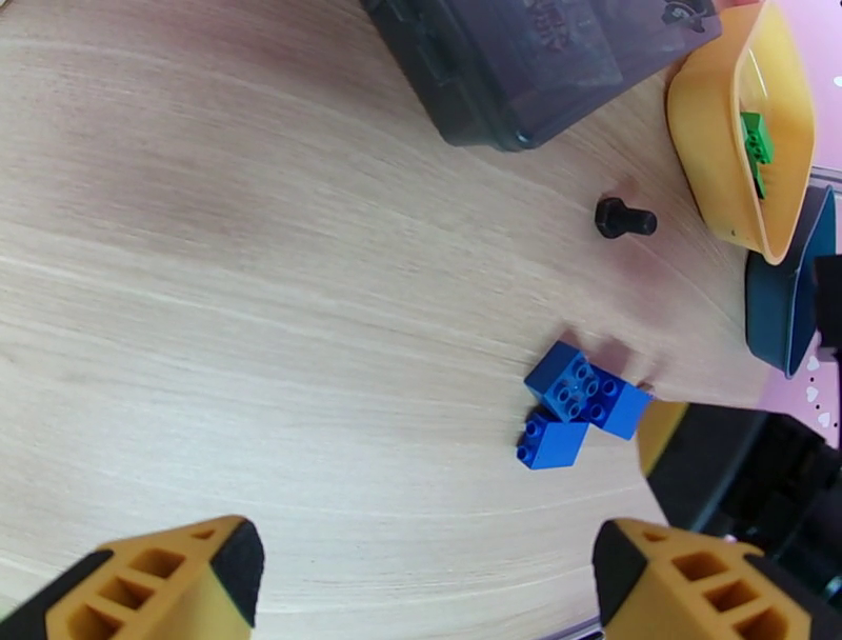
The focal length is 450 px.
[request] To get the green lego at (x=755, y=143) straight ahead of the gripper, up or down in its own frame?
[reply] up
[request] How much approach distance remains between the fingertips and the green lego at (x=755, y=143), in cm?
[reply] 24.4 cm
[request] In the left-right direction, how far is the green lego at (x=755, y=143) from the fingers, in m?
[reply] right by 0.278 m
